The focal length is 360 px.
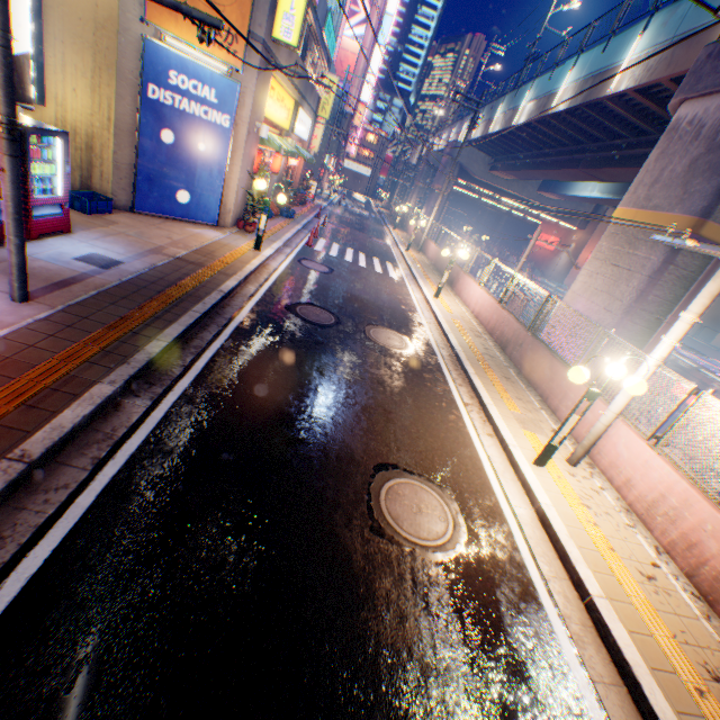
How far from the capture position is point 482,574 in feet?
14.1

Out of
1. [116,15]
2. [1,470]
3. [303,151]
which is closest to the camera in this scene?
[1,470]

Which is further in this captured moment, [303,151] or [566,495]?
[303,151]

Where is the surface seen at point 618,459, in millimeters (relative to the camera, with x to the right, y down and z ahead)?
(4785, 1845, 6672)

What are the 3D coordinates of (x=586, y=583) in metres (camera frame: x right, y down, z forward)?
(2.80, 2.76, 4.45)

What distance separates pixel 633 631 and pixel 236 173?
1480 cm

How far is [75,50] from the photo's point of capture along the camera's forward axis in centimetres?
903

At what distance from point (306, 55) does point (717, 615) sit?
25.8 meters

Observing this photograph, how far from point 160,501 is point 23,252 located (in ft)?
14.0

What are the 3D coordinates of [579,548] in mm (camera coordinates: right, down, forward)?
(3028, 2595, 4957)

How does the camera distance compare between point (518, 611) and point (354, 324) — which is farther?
point (354, 324)

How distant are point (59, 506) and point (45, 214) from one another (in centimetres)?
691

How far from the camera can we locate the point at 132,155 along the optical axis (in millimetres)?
10359

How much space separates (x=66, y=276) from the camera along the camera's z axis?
654cm

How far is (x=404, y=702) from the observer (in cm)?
296

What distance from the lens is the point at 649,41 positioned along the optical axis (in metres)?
13.0

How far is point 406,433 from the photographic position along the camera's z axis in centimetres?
629

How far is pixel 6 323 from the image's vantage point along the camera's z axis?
16.1 feet

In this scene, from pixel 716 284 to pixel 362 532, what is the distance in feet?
20.2

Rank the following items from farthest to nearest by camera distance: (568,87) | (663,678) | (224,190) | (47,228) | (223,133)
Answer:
1. (568,87)
2. (224,190)
3. (223,133)
4. (47,228)
5. (663,678)

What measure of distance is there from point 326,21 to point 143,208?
1529 centimetres

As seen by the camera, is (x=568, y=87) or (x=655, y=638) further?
(x=568, y=87)

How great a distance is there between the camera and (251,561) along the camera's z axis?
11.5 feet
